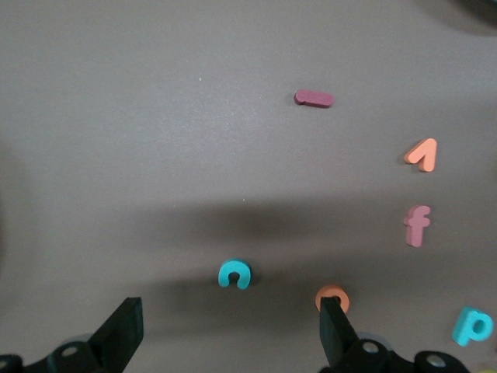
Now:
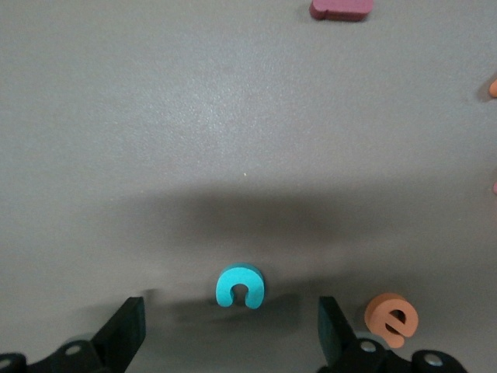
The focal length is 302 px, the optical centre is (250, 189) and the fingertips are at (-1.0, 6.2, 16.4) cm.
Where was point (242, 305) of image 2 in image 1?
[234, 286]
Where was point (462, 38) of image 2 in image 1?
[389, 124]
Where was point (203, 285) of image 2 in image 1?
[209, 271]
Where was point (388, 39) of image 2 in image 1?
[343, 120]
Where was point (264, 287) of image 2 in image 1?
[250, 275]
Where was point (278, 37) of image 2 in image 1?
[272, 111]
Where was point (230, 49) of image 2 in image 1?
[241, 114]
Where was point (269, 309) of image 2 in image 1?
[252, 289]
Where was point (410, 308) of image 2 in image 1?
[344, 295]
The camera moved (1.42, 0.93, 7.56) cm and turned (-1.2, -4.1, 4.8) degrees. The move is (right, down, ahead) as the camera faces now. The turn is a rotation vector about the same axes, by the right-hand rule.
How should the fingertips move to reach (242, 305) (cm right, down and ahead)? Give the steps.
Same point in image 1: (234, 286)
Lens distortion: small
With the camera's turn undone = (234, 286) rotated by (1.2, 4.1, -4.8) degrees = (263, 279)
Shift in y = 279 − 305 = -26 px
Pixels from centre = 279 − 189 = 90 px
Depth = (focal length × move down − pixels from centre × move ahead) ÷ shift = (302 × 0.93 − 90 × 7.56) ÷ (-26) = (280.86 − 680.4) ÷ (-26) = -399.54 ÷ (-26) = 15.4 cm
Right of the camera = (x − centre x) × depth ÷ focal length = (242 − 250) × 15.4 ÷ 302 = -0.4 cm
Down from the camera = (y − centre y) × depth ÷ focal length = (305 − 189) × 15.4 ÷ 302 = 5.9 cm
Offset = (right, down, depth) − fingertips = (-0.4, 5.9, 15.4) − (-1.0, 6.2, 16.4) = (0.6, -0.3, -1.0) cm
Between the fingers? yes
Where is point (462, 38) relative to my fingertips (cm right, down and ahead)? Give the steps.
Same point in image 1: (389, 124)
Lens distortion: small
With the camera's turn undone = (389, 124) rotated by (1.2, 4.1, -4.8) degrees = (410, 102)
Shift in y = 102 − 38 = 64 px
Pixels from centre = 102 − 189 = -87 px
Depth = (focal length × move down − pixels from centre × move ahead) ÷ shift = (302 × 0.93 − (-87) × 7.56) ÷ 64 = (280.86 − (-657.72)) ÷ 64 = 938.58 ÷ 64 = 14.7 cm
Right of the camera ≈ 10.4 cm
Down from the camera ≈ -7.5 cm
Offset = (right, down, depth) − fingertips = (10.4, -7.5, 14.7) − (-1.0, 6.2, 16.4) = (11.4, -13.7, -1.7) cm
Between the fingers? no
